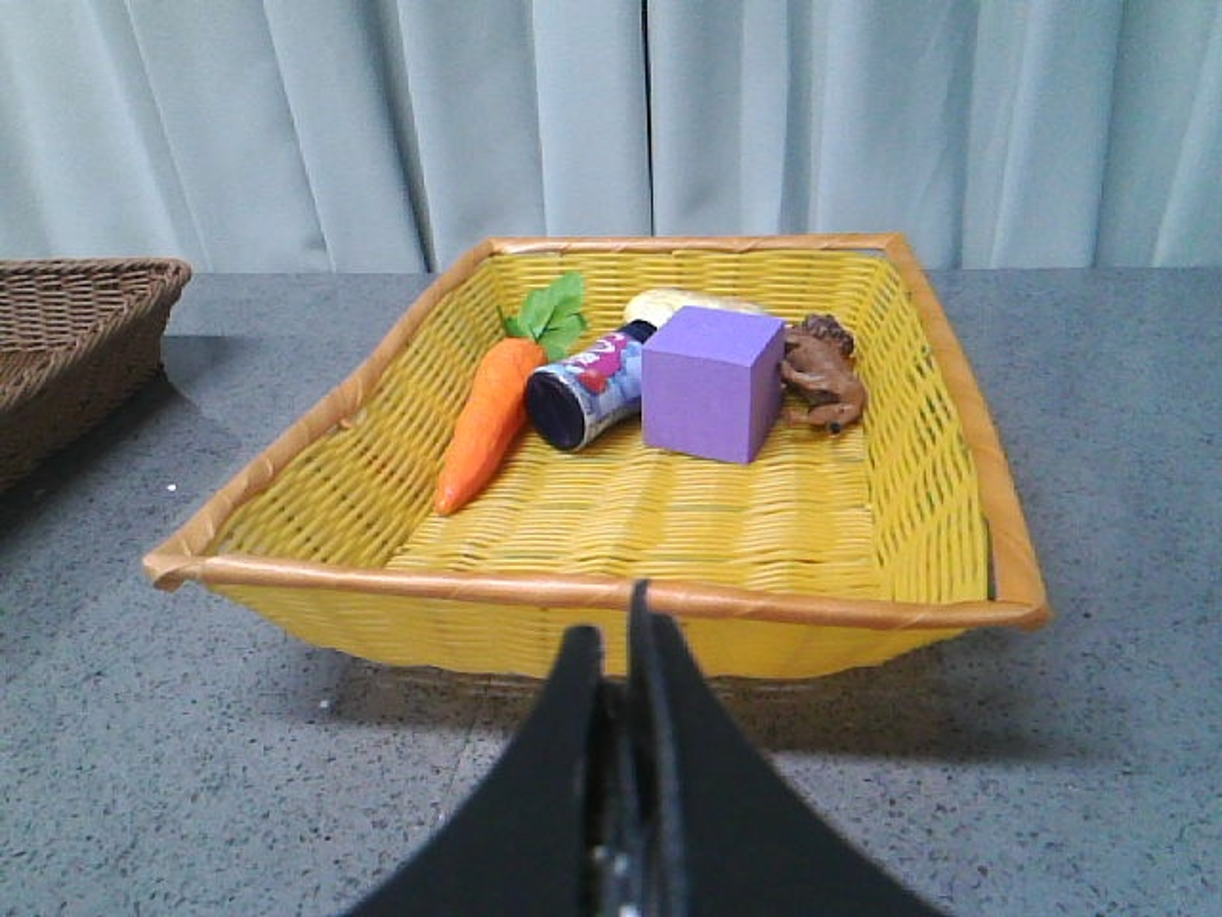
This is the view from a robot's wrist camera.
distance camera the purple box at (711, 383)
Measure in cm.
47.3 cm
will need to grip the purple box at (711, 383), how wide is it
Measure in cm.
7.7 cm
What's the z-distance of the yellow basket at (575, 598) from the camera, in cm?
29.4 cm
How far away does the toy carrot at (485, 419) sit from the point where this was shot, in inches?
19.4 in
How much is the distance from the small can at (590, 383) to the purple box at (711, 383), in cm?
6.5 cm
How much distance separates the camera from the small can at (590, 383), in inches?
19.5 in
